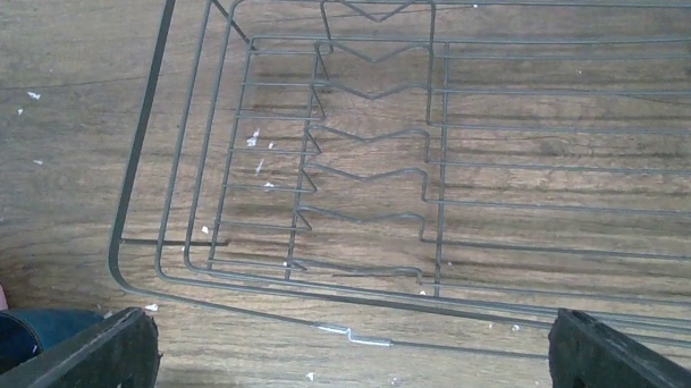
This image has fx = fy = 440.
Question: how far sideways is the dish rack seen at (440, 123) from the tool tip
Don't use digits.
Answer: Three inches right

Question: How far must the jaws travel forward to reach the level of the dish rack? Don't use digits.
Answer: Eleven inches

